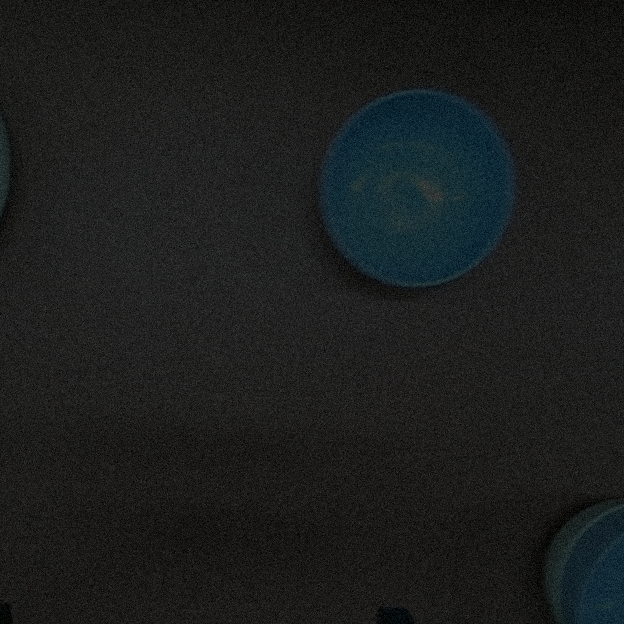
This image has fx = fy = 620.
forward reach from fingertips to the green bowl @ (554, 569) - 12 inches
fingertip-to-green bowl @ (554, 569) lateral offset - right 10 inches
